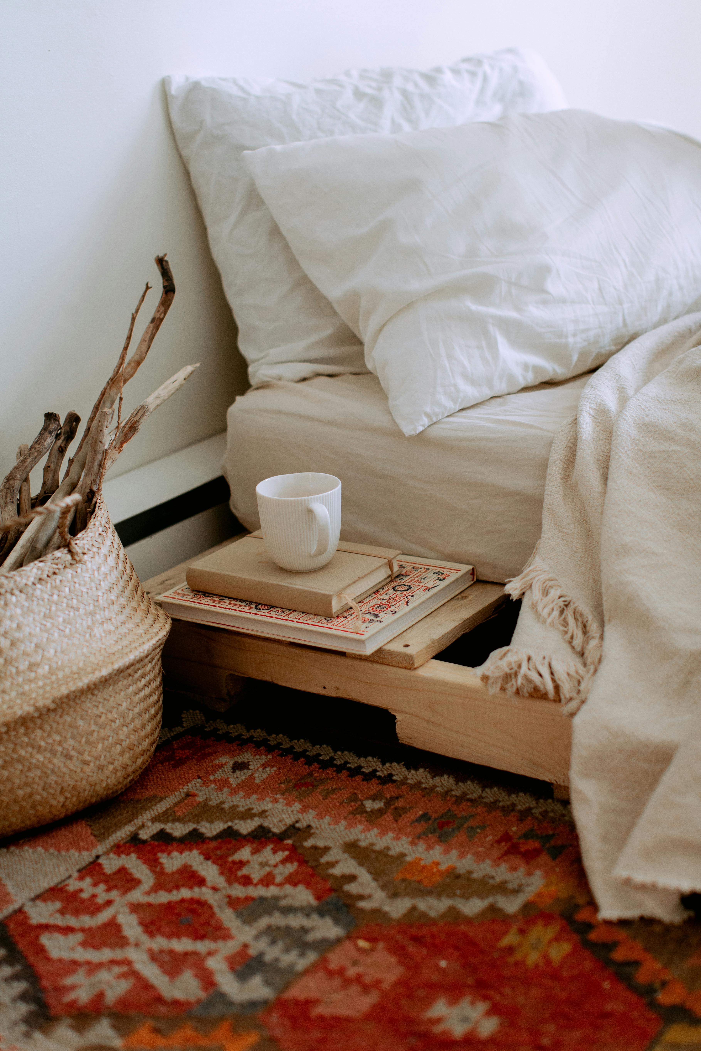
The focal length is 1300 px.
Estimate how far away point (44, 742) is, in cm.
152.3
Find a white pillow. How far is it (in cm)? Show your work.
Pixel: (304, 116)
Edges: (222, 280), (509, 49)
Apparent span = sqrt((509 - 222)^2 + (280 - 49)^2) = 368 px
Actual span ≈ 58.7 cm
Distance from the camera = focal length * actual span / apparent span = 1300 * 58.7 / 368 = 207.4 cm
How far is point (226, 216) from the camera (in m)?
2.074
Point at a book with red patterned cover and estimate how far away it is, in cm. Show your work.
Pixel: (342, 627)
Edges: (171, 615), (474, 577)
Apparent span = sqrt((474 - 171)^2 + (615 - 577)^2) = 305 px
Actual span ≈ 39.7 cm
Distance from the camera = focal length * actual span / apparent span = 1300 * 39.7 / 305 = 169.2 cm
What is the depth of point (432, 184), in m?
1.893
